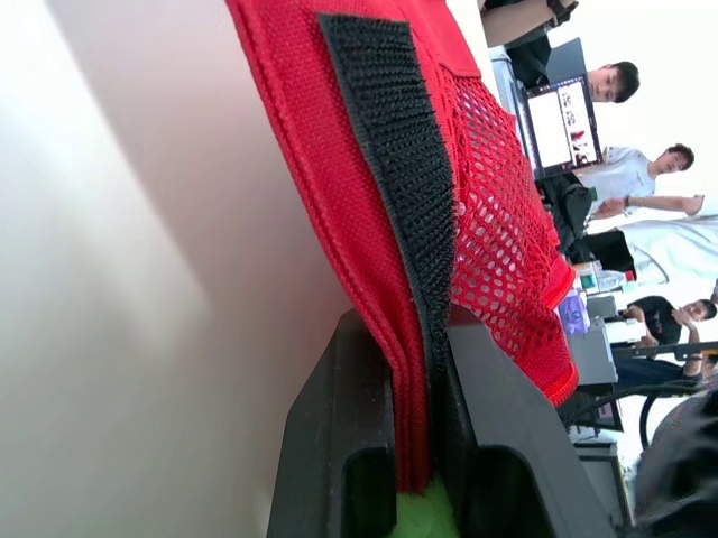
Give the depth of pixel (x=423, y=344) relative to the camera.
6.5 centimetres
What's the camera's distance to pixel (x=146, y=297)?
8.0 centimetres
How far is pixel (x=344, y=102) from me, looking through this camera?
6.3 centimetres
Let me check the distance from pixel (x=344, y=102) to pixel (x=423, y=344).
3.7 centimetres
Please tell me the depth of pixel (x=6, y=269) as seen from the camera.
6.5 centimetres
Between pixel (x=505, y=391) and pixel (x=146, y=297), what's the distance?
6.3 centimetres
